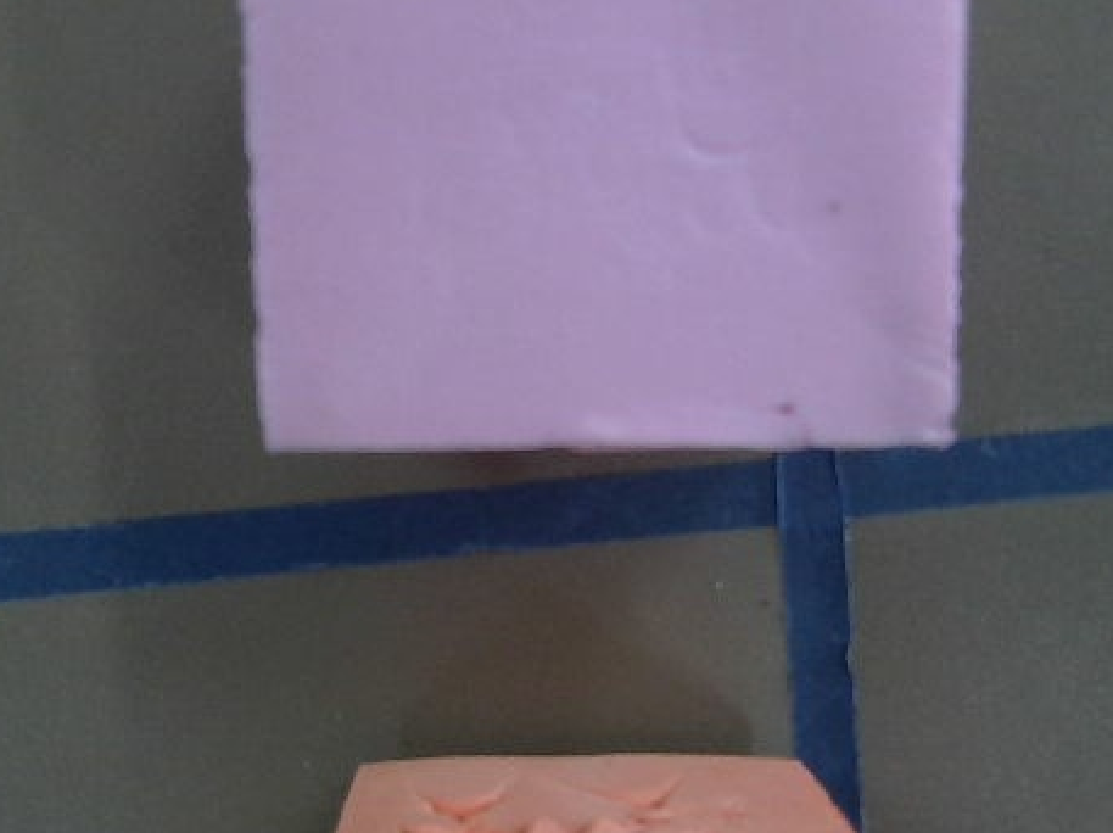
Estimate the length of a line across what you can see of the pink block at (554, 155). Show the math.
True size ~ 6.2 cm
Opposite edges: (252, 155), (960, 155)
Apparent size = 960 - 252 = 708 px
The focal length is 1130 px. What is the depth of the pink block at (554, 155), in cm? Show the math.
Distance from the camera = focal length * true size / apparent size = 1130 * 6.2 / 708 = 9.9 cm
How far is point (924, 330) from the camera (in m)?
0.101
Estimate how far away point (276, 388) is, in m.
0.100
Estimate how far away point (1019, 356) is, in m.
0.163
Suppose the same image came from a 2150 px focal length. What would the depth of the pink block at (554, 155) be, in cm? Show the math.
Distance from the camera = focal length * true size / apparent size = 2150 * 6.2 / 708 = 18.8 cm
